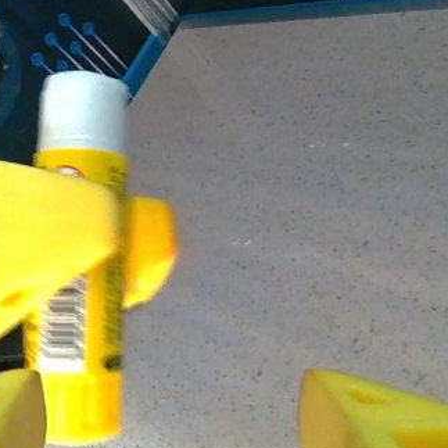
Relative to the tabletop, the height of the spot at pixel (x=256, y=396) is 0.0 cm.
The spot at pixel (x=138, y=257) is 31.3 cm above the tabletop.
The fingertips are 33.4 cm off the tabletop.
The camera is 41.1 cm above the tabletop.
